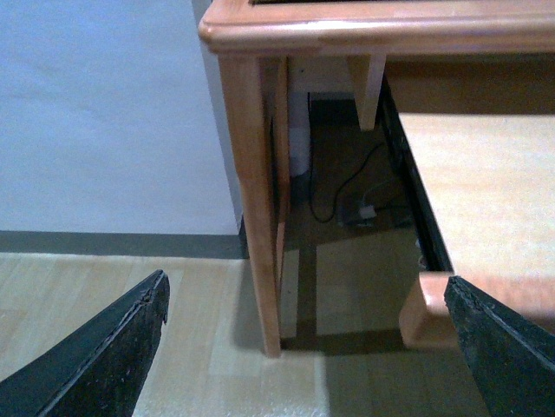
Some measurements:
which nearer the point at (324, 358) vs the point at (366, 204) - the point at (324, 358)
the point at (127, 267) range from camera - 1.01 meters
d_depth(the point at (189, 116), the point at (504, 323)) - 0.59 meters
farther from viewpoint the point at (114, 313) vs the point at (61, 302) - the point at (61, 302)
